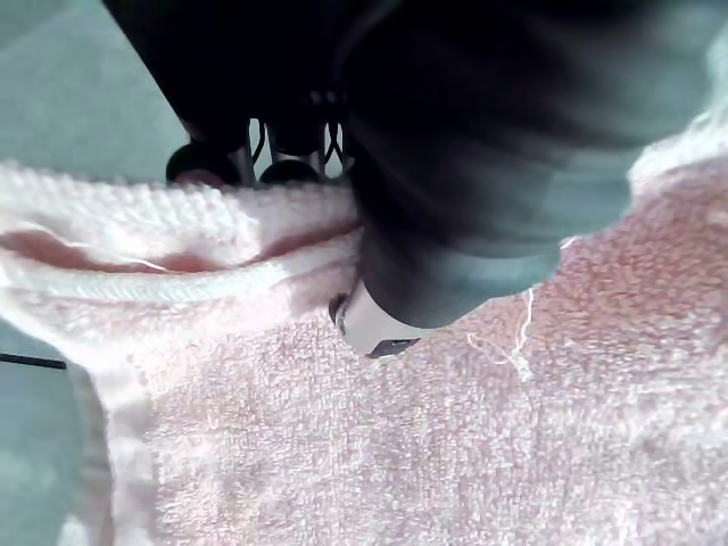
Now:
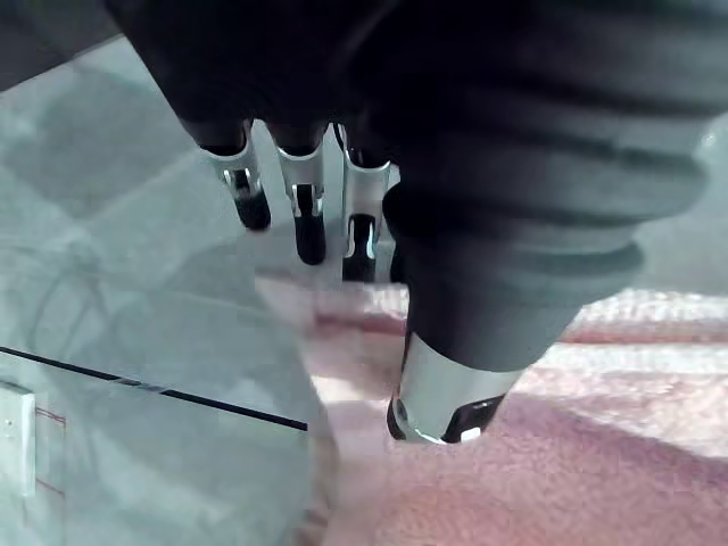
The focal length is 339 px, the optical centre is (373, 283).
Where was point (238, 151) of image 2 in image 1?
on the gripper
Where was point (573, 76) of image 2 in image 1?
on the gripper
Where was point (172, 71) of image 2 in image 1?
on the gripper
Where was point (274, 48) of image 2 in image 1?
on the gripper
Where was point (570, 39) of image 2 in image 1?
on the gripper
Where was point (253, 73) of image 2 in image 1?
on the gripper
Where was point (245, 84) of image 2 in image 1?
on the gripper
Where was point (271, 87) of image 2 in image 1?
on the gripper
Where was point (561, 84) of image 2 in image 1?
on the gripper
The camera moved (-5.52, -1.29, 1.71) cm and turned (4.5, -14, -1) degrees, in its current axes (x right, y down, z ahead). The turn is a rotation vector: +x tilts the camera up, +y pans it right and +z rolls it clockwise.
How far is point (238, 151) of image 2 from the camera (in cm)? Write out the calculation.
In image 1: it moves with the camera, so can't triangulate
Depth by eye ≈ 11.1 cm
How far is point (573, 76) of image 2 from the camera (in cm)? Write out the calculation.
In image 1: it moves with the camera, so can't triangulate
Depth by eye ≈ 3.9 cm
